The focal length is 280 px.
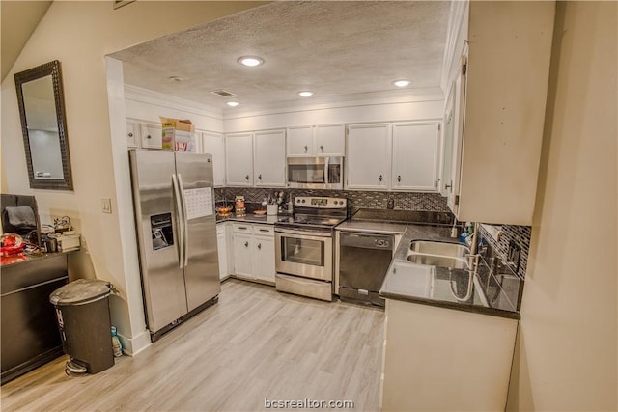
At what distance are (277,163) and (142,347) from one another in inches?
98.6

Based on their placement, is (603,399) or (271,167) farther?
(271,167)

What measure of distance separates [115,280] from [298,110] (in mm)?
2719

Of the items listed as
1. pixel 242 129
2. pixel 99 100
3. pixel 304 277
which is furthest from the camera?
pixel 242 129

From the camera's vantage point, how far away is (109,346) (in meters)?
2.17

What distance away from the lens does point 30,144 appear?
2.61 metres

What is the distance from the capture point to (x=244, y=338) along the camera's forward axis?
2.55 m

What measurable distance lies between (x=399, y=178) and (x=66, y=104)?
3.22 m

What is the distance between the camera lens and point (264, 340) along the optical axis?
8.29 ft

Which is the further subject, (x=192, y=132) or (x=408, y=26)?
(x=192, y=132)

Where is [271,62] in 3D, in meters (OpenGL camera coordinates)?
(-0.30, 1.17, -2.25)

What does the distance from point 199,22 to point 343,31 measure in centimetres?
87

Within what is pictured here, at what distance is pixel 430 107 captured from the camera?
9.84ft

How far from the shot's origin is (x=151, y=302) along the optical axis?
2404 millimetres

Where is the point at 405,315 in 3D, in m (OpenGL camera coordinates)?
(0.52, -0.59, -1.48)

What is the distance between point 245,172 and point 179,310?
206 cm

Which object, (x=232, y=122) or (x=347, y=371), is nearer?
(x=347, y=371)

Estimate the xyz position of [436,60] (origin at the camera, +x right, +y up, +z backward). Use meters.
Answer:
(1.02, 1.17, -2.21)

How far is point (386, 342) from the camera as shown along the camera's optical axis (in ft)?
5.06

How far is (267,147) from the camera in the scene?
3.83 metres

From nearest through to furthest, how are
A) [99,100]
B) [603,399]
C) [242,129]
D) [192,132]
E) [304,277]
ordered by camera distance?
[603,399], [99,100], [192,132], [304,277], [242,129]

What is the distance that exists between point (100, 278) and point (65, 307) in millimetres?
380

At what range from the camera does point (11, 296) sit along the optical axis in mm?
2039
